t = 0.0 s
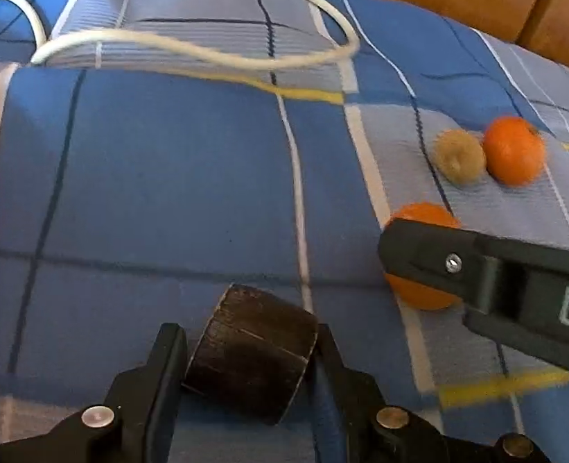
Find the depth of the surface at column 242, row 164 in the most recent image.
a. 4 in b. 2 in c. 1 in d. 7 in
d.
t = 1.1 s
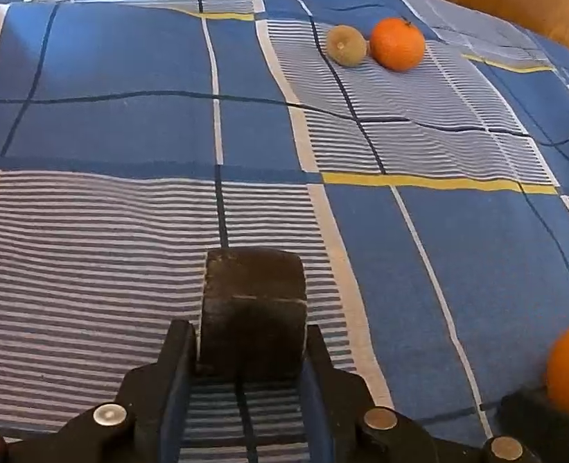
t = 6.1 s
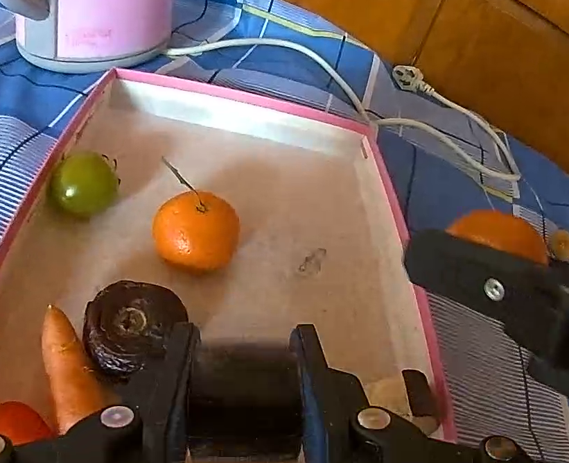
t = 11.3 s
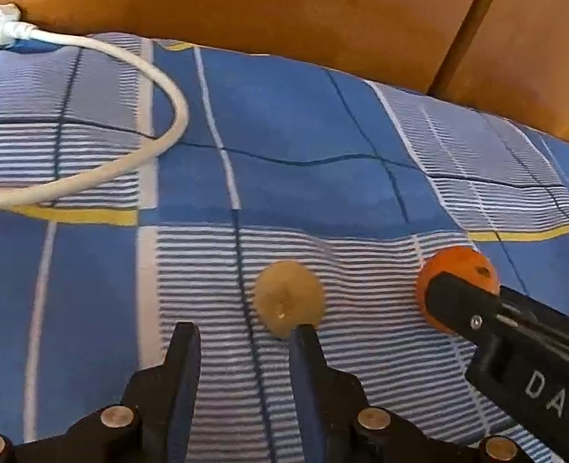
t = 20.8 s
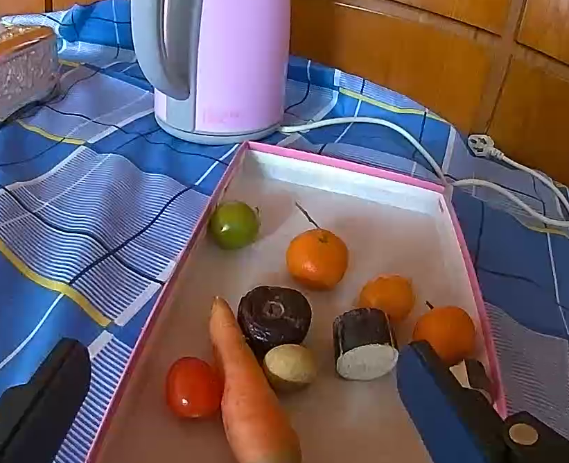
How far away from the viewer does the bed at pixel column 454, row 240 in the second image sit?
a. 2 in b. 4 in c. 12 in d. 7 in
d.
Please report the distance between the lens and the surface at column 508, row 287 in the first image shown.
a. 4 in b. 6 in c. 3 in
c.
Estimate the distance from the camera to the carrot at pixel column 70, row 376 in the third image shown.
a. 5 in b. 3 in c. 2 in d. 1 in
a.
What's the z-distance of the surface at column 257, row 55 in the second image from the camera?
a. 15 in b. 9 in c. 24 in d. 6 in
b.
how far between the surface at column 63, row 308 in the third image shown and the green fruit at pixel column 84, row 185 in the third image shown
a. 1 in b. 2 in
b.
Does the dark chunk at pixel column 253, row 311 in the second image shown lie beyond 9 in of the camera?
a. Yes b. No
b.
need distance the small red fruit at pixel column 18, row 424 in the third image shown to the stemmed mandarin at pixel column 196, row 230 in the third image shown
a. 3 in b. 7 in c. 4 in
c.
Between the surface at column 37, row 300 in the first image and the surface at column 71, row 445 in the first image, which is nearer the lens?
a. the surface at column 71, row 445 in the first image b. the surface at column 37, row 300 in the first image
a.
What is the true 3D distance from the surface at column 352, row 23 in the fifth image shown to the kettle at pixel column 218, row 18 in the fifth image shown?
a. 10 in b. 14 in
a.
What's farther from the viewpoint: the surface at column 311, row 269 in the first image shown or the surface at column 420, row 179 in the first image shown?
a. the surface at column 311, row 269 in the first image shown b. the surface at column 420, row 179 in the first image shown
b.
